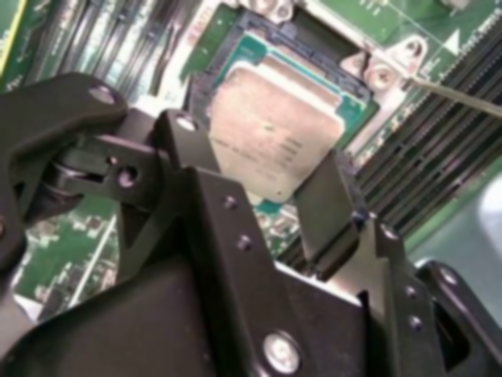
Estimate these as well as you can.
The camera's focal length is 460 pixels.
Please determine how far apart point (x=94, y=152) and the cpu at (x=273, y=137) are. Roughly 0.064 meters
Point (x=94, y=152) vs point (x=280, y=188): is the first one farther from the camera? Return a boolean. False
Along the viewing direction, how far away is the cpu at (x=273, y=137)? Roughly 0.150 meters
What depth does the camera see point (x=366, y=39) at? Roughly 0.146 meters
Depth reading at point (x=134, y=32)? Roughly 0.144 meters
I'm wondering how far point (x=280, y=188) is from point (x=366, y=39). Roughly 0.057 meters
